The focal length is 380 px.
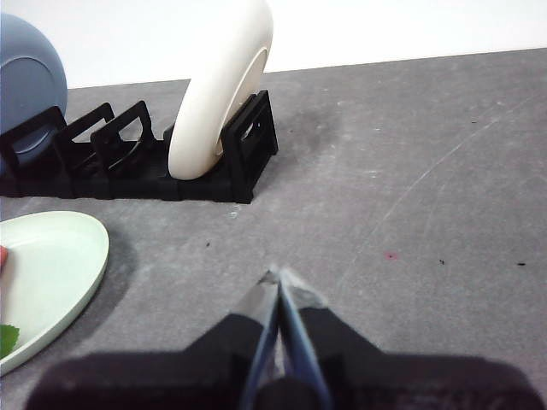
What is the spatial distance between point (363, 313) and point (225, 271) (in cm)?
11.9

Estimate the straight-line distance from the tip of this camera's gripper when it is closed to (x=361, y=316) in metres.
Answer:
0.148

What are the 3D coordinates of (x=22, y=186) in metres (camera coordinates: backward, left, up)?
(-0.478, 0.318, 0.021)

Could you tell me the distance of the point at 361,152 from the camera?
0.450 m

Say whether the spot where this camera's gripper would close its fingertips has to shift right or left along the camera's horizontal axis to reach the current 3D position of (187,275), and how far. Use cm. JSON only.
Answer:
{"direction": "left", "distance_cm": 7.7}

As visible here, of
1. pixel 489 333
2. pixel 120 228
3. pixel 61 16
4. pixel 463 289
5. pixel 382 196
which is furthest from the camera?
pixel 61 16

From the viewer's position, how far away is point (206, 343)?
3.21 inches

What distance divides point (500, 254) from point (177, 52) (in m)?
0.711

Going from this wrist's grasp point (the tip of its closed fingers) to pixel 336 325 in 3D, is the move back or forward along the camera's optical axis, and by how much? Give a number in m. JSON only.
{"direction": "back", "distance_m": 0.042}

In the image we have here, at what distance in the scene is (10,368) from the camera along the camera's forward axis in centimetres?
25.3

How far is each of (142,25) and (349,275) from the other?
27.83 inches

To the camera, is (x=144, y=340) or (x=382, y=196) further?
(x=382, y=196)

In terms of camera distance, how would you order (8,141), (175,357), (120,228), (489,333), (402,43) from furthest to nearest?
(402,43), (8,141), (120,228), (489,333), (175,357)

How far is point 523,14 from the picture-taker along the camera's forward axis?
0.625 metres

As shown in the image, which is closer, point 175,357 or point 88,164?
point 175,357

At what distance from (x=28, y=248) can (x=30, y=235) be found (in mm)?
13

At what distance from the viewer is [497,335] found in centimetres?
23.6

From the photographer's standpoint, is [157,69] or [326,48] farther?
[157,69]

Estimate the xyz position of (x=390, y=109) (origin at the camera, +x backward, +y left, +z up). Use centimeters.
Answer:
(-53.6, -15.2, 13.1)

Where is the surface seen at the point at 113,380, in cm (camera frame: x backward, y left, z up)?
(-5.2, 2.3, -2.4)

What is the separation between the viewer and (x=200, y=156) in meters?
0.356

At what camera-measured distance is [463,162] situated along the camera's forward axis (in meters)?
0.396

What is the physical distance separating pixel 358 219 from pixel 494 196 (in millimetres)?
121

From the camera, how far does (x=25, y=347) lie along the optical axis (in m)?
0.250

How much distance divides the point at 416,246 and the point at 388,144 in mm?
180

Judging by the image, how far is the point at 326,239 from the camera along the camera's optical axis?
13.08 inches

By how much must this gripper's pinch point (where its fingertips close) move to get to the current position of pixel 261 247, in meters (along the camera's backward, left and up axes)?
(-0.204, 0.016, -0.012)
